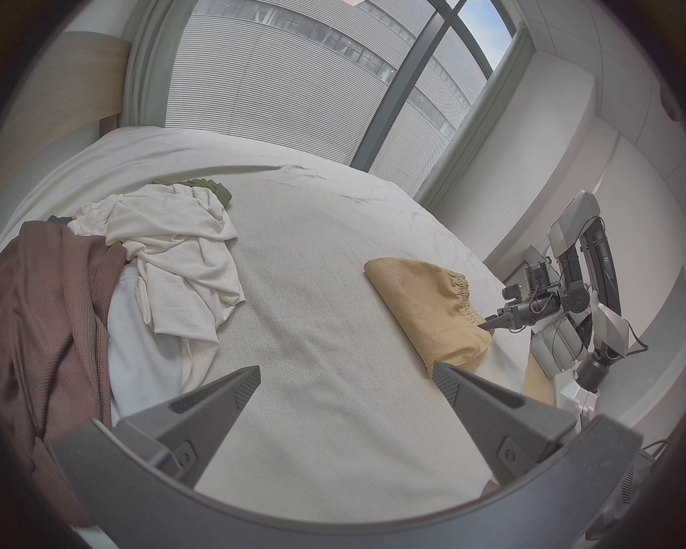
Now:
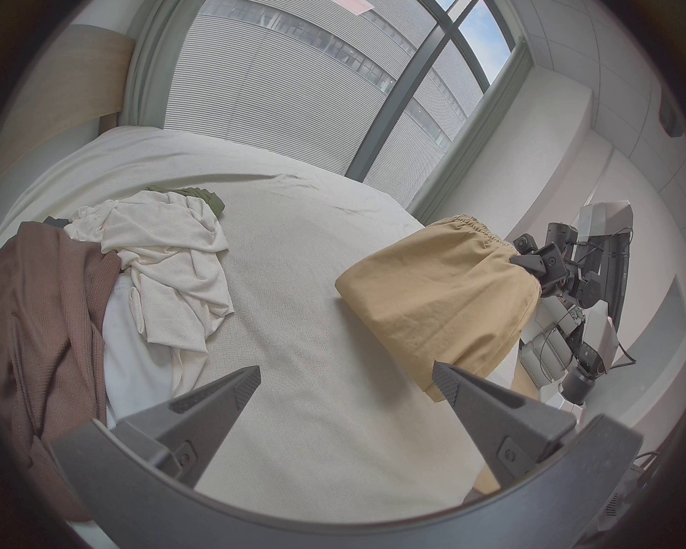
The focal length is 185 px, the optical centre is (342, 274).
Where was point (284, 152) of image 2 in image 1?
[288, 144]
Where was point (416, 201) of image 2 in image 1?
[423, 190]
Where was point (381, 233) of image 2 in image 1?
[390, 221]
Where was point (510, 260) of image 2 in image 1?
moved
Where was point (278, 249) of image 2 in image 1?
[288, 237]
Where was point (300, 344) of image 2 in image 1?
[315, 331]
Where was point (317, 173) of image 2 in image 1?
[322, 164]
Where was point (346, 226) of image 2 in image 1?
[355, 214]
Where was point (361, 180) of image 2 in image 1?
[367, 170]
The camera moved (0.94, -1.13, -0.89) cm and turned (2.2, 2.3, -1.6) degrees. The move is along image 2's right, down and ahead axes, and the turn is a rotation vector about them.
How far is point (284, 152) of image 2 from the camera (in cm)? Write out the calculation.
Match in image 1: (288, 144)
Lens distortion: too large to triangulate
Depth by eye: about 105.5 cm
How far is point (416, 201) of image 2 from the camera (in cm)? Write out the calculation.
Match in image 1: (423, 190)
Lens distortion: too large to triangulate
Depth by eye: about 168.7 cm
